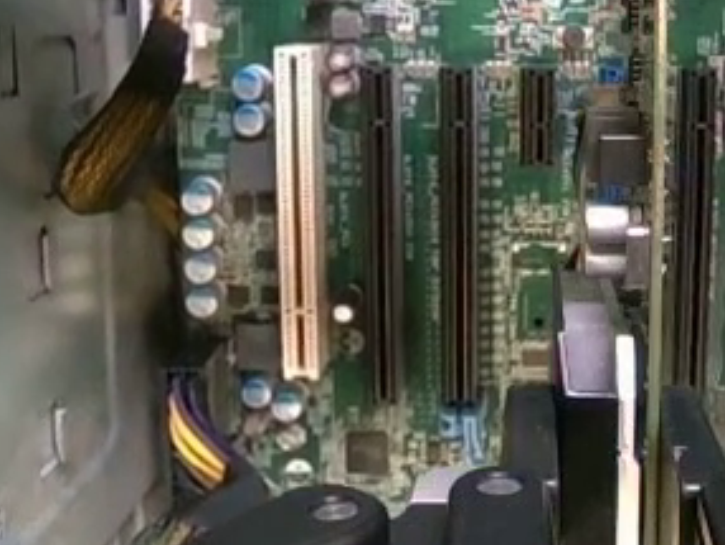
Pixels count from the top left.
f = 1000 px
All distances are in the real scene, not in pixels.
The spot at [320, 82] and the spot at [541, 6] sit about 2.3 in from each other.
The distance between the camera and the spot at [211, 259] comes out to 10.6 in.
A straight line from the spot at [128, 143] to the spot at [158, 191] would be 2.5 in long.
